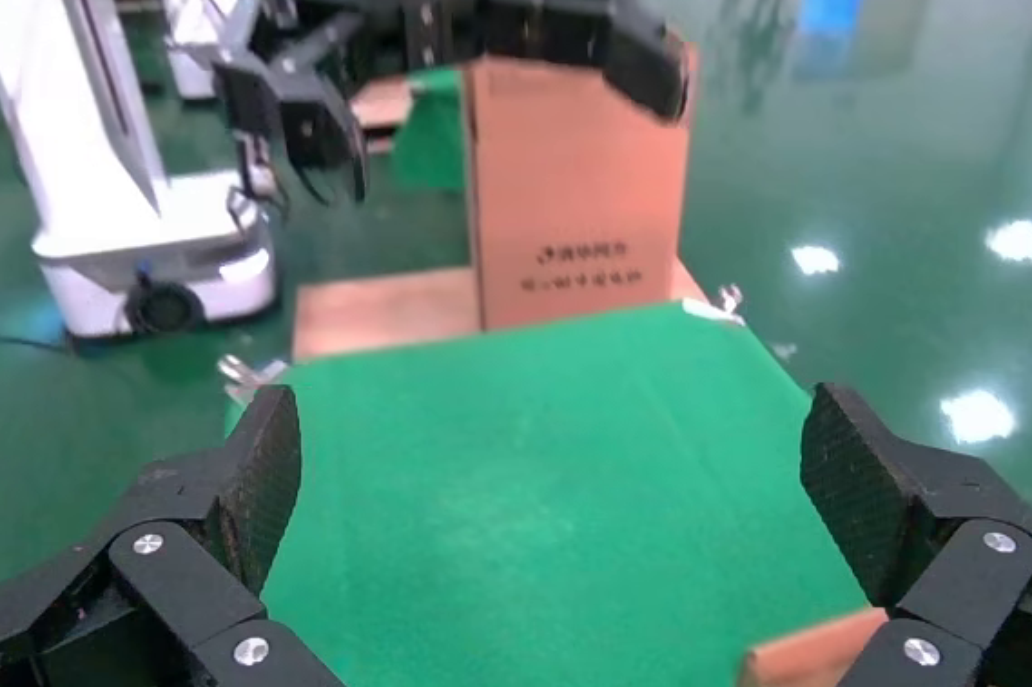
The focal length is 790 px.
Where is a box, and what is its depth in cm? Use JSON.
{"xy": [577, 160], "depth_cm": 120.9}
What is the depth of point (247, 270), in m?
1.851
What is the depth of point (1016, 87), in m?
2.737
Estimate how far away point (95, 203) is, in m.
1.774
